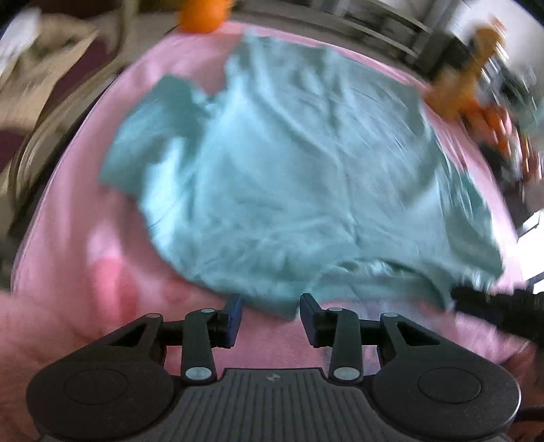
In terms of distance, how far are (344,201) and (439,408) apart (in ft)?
0.687

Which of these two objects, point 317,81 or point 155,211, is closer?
point 155,211

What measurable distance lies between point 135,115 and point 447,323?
0.385 metres

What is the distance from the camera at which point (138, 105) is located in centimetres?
21.9

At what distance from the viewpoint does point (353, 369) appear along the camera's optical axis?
0.061m

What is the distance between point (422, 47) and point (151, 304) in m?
2.582

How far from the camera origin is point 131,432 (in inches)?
1.37

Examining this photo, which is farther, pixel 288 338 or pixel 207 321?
pixel 288 338

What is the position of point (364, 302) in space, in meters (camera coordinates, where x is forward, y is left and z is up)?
(0.193, -0.074, -0.051)

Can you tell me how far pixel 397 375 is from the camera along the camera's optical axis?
5.5 cm

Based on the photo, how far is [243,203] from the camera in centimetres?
20.7

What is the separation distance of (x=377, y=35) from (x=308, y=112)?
2156mm

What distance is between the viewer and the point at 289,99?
29.2 centimetres

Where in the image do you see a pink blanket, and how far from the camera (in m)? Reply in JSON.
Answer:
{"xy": [85, 238], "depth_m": 0.162}

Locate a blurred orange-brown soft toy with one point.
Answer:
(466, 85)

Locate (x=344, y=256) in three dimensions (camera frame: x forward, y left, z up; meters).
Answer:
(0.206, -0.059, -0.014)

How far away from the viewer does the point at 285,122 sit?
0.266 meters

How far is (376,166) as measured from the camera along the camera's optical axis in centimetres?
27.0

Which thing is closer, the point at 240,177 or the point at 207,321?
the point at 207,321
